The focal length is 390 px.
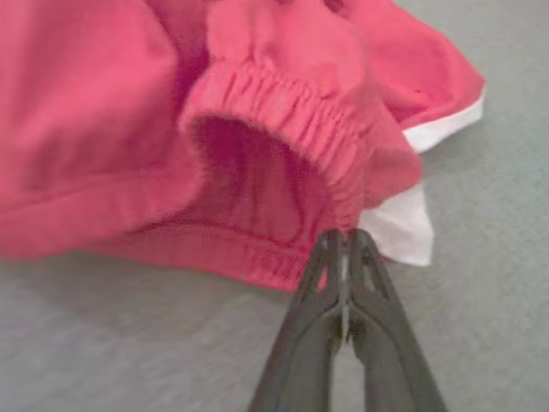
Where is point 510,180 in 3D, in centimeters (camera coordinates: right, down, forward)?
(14.5, -1.6, 22.0)

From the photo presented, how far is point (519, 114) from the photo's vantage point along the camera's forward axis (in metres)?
0.264

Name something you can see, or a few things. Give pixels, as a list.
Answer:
- garment (135, 86)

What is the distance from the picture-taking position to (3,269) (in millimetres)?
145

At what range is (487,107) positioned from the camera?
0.255 metres

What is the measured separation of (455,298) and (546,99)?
0.225m

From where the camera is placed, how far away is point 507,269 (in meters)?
0.185

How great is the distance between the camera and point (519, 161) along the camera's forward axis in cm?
23.3

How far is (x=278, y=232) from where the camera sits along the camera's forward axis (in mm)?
149

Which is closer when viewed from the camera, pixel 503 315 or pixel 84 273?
pixel 84 273

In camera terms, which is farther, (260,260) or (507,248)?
(507,248)

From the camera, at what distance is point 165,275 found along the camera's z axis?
0.153 m

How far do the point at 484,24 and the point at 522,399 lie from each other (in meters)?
0.336

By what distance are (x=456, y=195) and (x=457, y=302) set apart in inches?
2.48

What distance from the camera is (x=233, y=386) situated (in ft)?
0.445

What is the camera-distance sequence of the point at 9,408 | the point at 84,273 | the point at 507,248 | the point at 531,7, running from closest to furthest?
the point at 9,408
the point at 84,273
the point at 507,248
the point at 531,7

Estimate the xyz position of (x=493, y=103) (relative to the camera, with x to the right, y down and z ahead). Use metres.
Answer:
(0.158, -0.075, 0.260)

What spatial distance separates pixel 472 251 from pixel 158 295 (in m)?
0.147
